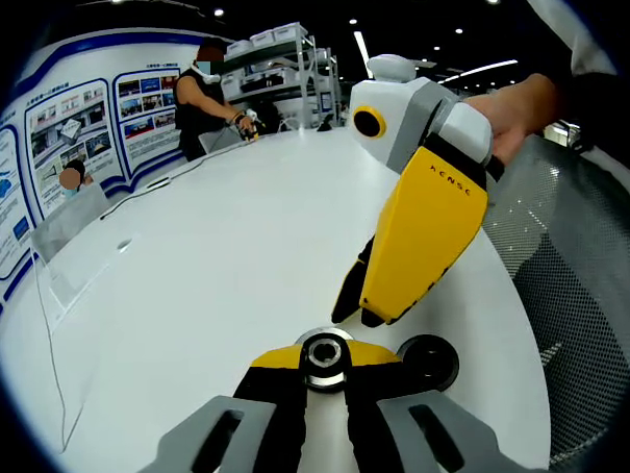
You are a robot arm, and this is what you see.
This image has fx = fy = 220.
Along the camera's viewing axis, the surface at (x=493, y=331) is 11.8 cm out.
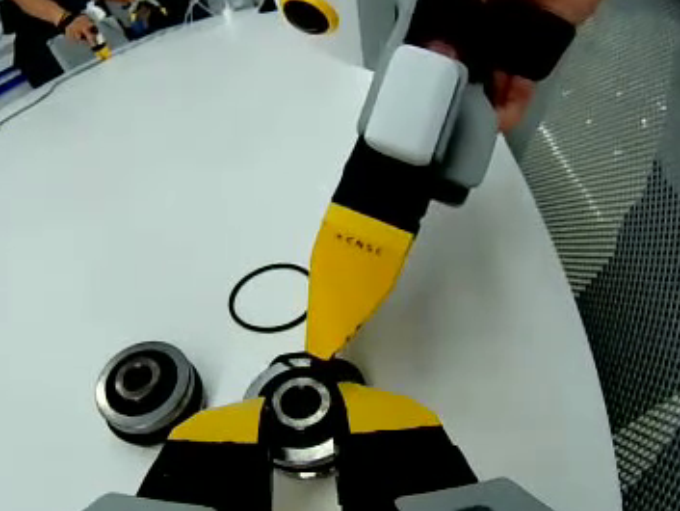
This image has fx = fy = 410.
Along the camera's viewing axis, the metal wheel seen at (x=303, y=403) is 12.9 cm out.
